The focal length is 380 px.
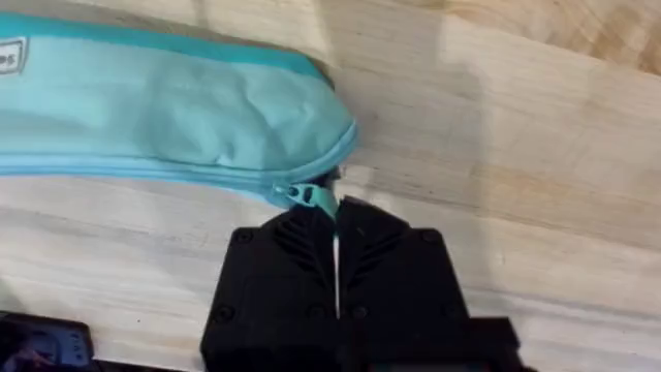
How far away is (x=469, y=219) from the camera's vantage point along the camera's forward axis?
314 mm

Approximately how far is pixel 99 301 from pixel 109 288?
2.6 cm

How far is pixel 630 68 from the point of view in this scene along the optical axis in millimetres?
241

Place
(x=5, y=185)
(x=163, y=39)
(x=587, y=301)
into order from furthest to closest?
(x=587, y=301) → (x=5, y=185) → (x=163, y=39)

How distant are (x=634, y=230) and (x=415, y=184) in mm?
197

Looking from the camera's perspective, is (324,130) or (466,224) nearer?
(324,130)

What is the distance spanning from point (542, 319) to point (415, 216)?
0.667ft

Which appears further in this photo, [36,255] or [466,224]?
[36,255]

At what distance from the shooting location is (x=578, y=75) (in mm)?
244

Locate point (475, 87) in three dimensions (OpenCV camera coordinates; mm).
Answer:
(93, -62, 249)

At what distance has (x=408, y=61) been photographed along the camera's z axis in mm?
240

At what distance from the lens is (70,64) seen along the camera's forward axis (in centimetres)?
18.0

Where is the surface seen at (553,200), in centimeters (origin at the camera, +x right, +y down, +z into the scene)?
(17.5, 1.6, 30.2)

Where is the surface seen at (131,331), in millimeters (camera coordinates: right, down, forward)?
(-219, 163, 407)

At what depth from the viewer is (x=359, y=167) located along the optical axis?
286 millimetres

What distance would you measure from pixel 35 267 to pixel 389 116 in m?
0.351

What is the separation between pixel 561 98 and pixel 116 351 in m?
0.504

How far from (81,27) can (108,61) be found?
0.030 meters

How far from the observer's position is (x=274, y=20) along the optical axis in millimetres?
226

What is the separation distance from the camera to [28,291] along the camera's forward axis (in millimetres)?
371

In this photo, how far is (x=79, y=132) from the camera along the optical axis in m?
0.167

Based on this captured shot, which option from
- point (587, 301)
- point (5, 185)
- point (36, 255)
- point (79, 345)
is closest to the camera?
point (5, 185)

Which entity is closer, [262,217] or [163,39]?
[163,39]
